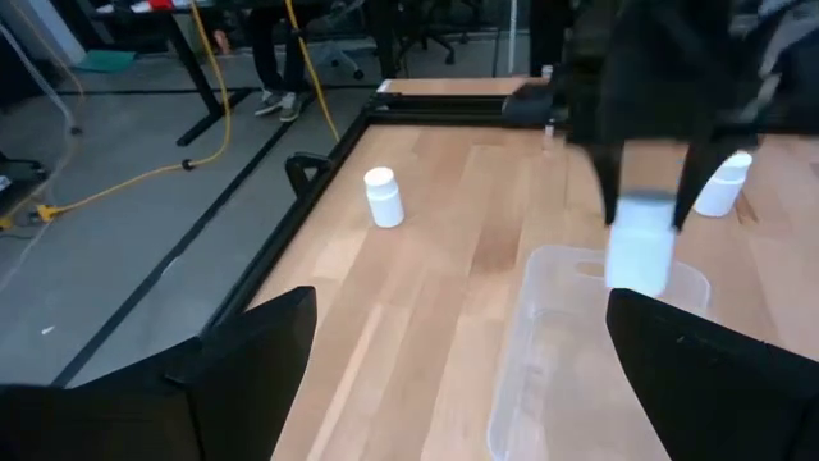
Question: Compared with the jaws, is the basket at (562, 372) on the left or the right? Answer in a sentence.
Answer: For alignment with the basket at (562, 372), the direction of travel is right.

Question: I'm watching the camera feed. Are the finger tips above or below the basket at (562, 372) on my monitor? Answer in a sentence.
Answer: The finger tips appear above the basket at (562, 372) in the frame.

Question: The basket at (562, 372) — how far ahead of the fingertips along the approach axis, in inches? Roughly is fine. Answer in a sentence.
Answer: The remaining forward travel before the fingers are even with the basket at (562, 372) is 8 in.

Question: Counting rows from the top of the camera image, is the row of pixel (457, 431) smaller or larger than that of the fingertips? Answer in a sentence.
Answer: The row number is larger for pixel (457, 431).

